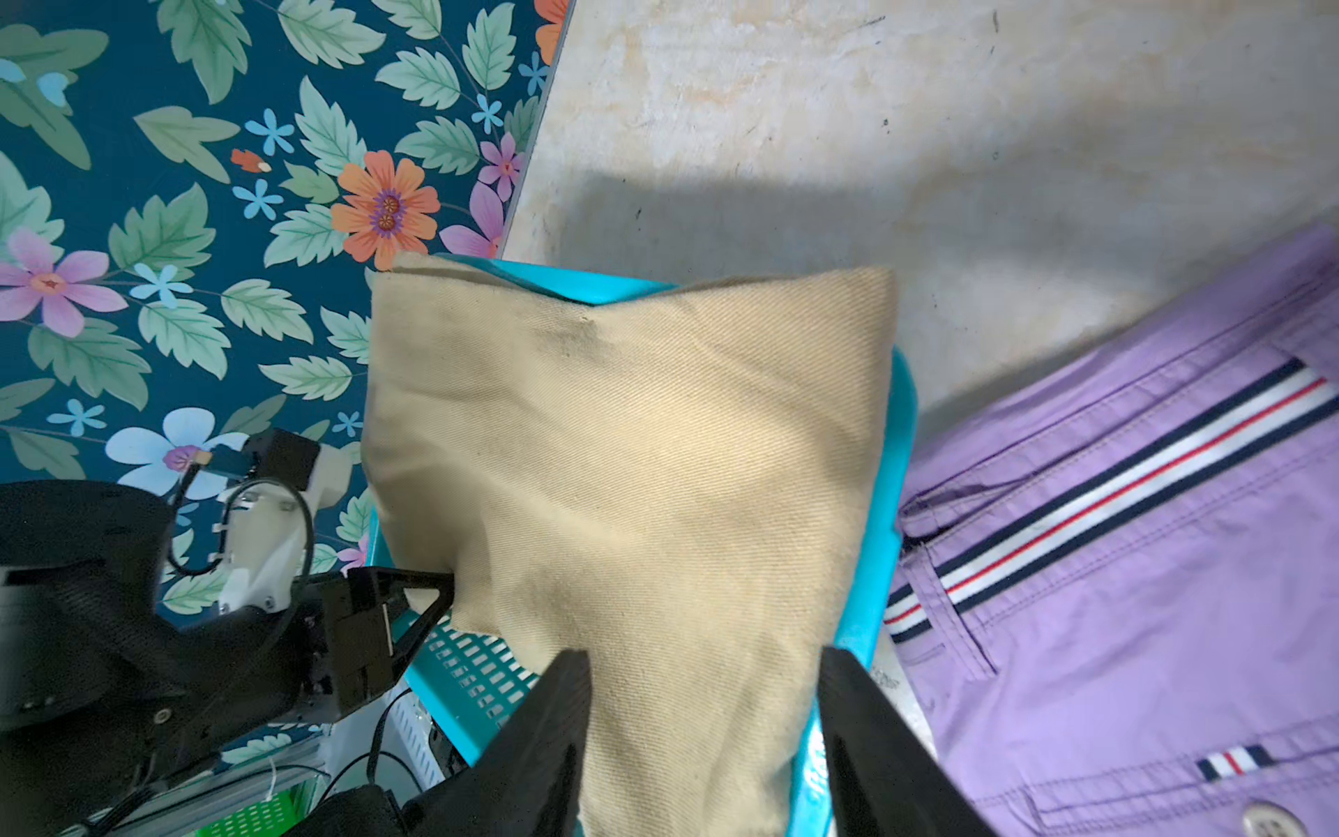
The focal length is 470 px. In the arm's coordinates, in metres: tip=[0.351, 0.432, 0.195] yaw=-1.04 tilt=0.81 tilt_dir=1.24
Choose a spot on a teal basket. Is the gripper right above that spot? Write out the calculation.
Teal basket: at (471, 673)
Where the gripper would land: (804, 602)
Error right in the picture ≈ -0.228 m
Error up in the picture ≈ -0.081 m
Picture right, in the arm's axes = (cos(yaw), sin(yaw)) = (cos(-1.04), sin(-1.04)) = (0.506, -0.862)
Picture up, in the arm's axes = (-sin(yaw), cos(yaw)) = (0.862, 0.506)
Move = error right · picture right + error up · picture up = -0.228 · (0.506, -0.862) + (-0.081) · (0.862, 0.506) = (-0.185, 0.156) m
Goal = tip + move = (0.351, 0.432) + (-0.185, 0.156) = (0.166, 0.588) m
Length of the move = √((-0.185)² + 0.156²) = 0.242 m
Lined up (within 0.02 m)? 0.242 ≥ 0.02, so no
